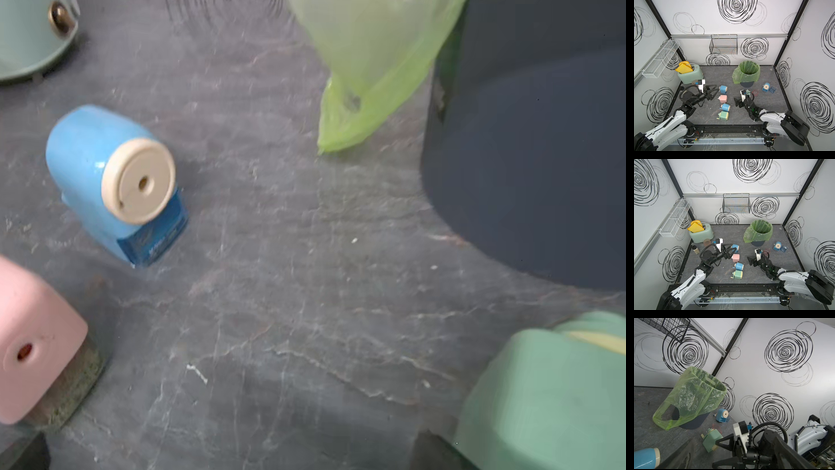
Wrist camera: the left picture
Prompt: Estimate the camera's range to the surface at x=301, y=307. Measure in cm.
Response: 22.6

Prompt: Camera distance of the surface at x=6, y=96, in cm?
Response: 40.1

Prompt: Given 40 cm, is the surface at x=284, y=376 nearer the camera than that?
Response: yes

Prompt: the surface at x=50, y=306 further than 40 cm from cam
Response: no

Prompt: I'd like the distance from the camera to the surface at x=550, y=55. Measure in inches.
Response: 6.1

